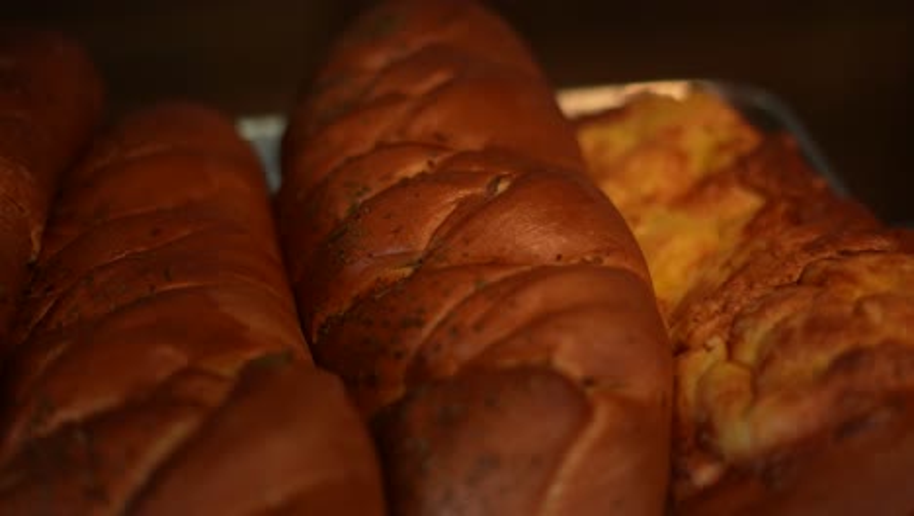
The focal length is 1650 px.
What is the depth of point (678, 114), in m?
0.675
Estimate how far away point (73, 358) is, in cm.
52.6
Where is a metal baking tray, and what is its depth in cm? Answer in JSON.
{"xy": [614, 98], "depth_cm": 77.7}
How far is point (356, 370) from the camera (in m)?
0.551
